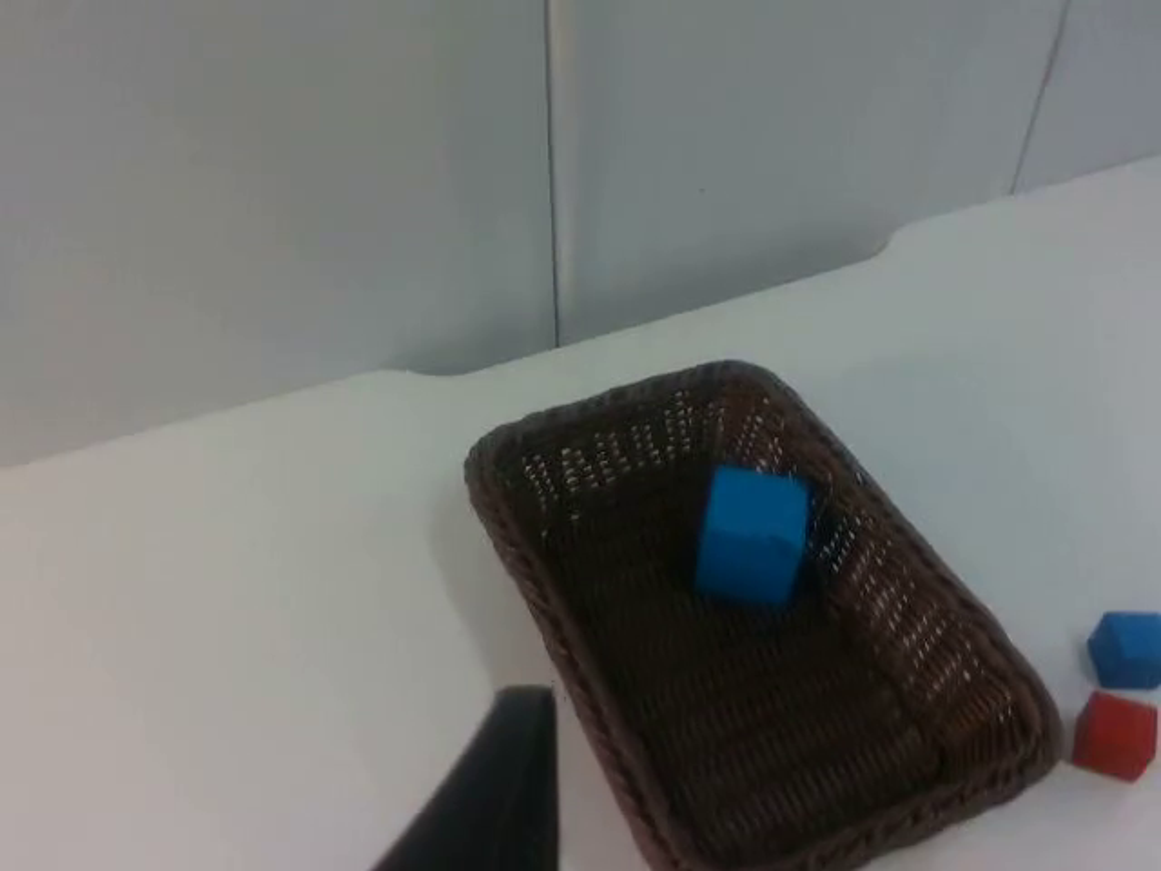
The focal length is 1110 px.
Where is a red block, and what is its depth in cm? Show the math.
Pixel: (1114, 744)
Edges: (1106, 773), (1125, 699)
Size in the image = √((1125 - 1106)² + (773 - 699)²) = 76 px
Actual size ≈ 3.6 cm
Distance = focal length × actual size / size in the image = 1110 × 3.6 / 76 = 52.6 cm
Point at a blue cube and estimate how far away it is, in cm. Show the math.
Pixel: (751, 548)
Edges: (741, 600), (765, 475)
Size in the image = √((765 - 741)² + (600 - 475)²) = 127 px
Actual size ≈ 6.7 cm
Distance = focal length × actual size / size in the image = 1110 × 6.7 / 127 = 58.6 cm
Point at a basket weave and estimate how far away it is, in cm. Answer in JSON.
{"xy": [817, 733], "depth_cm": 53.8}
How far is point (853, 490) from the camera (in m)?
0.573
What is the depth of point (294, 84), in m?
0.584
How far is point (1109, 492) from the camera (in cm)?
67.0
